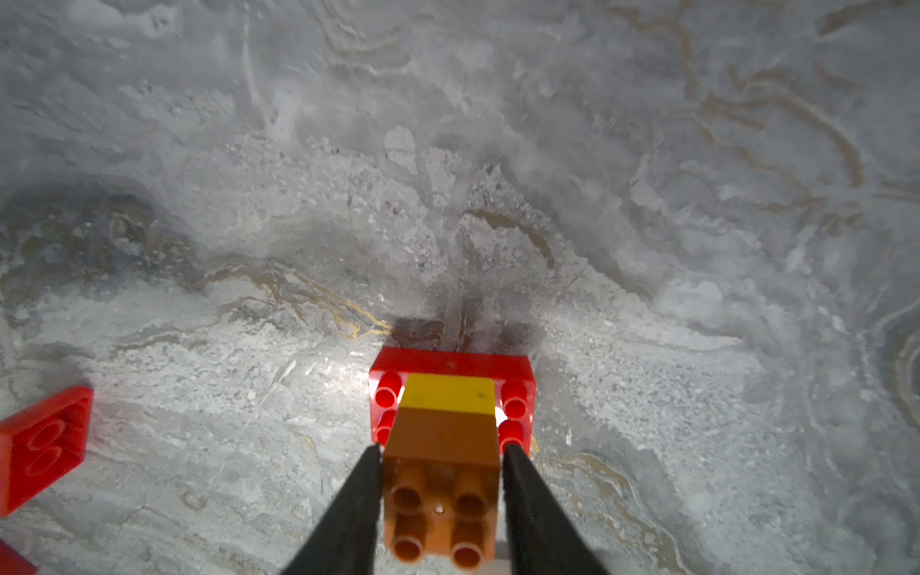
In this image, how far are the gripper's fingertips from the orange brick near (441, 497)? Answer: roughly 0.013 m
